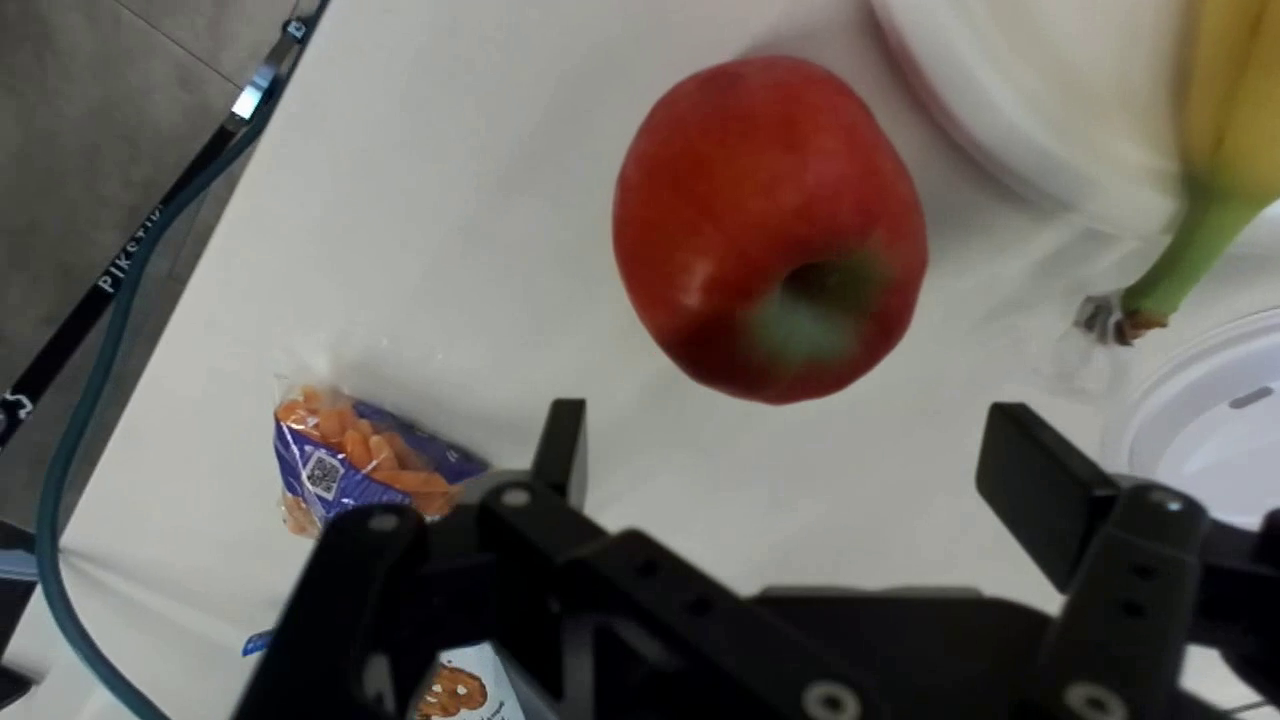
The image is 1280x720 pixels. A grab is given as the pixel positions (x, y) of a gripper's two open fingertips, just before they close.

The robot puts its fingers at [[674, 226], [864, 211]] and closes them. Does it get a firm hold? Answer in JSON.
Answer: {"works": false, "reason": "too_narrow"}

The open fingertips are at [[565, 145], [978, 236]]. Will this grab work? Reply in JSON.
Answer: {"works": true}

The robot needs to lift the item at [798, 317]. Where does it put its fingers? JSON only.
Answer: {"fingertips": [[576, 233], [977, 203]]}

